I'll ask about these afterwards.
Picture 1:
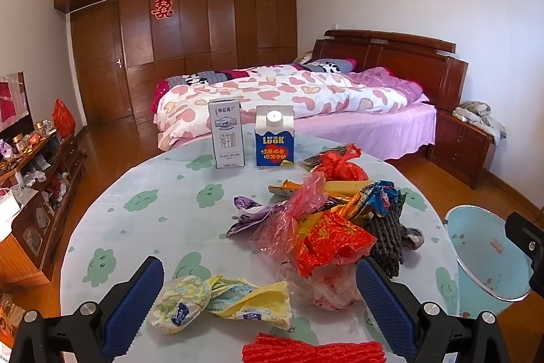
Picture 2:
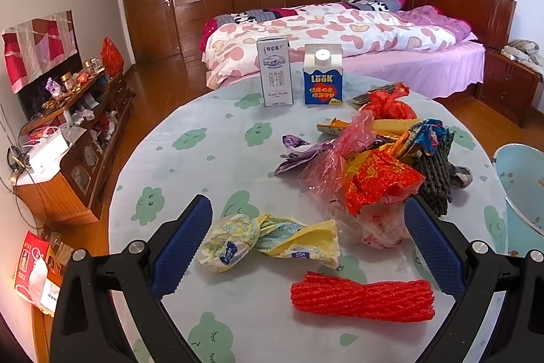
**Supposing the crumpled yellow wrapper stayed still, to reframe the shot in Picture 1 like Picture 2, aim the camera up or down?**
Down

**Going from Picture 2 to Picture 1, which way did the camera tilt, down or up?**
Up

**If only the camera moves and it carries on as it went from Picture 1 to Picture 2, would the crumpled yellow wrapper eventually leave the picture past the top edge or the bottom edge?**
The top edge

